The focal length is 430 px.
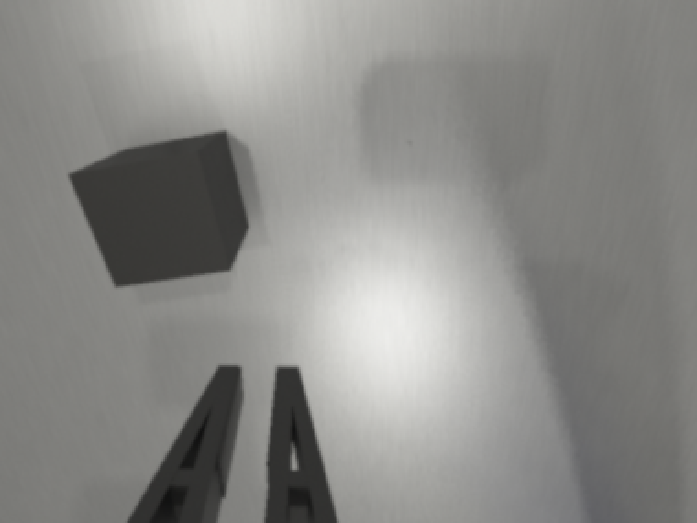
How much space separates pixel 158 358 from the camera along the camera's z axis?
24.7 cm

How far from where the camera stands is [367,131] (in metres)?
0.203

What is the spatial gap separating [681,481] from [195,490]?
14.52 inches

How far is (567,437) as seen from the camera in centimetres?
28.9

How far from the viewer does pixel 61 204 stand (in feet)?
0.675

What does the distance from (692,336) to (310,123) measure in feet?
0.786

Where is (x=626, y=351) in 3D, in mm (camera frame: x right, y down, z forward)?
(156, 52, 262)

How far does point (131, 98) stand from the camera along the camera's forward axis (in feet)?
0.621

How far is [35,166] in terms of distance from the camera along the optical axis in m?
0.197

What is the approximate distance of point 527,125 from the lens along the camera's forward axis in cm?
20.7

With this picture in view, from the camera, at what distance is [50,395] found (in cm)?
25.3

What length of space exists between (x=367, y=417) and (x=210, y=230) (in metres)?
0.171

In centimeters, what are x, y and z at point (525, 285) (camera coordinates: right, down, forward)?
(9.2, 1.3, 24.1)

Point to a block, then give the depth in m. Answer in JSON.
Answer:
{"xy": [165, 210], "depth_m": 0.158}

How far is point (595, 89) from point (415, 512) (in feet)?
0.938
